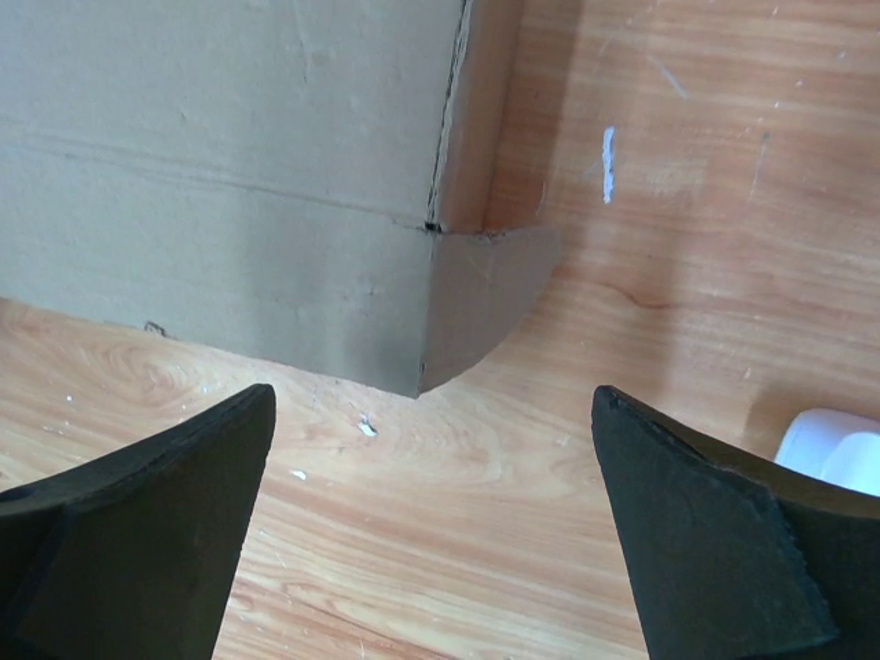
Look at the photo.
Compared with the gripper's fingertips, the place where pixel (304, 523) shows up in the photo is lower.
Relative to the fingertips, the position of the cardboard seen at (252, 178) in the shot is higher.
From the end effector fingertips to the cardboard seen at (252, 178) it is 81 mm.
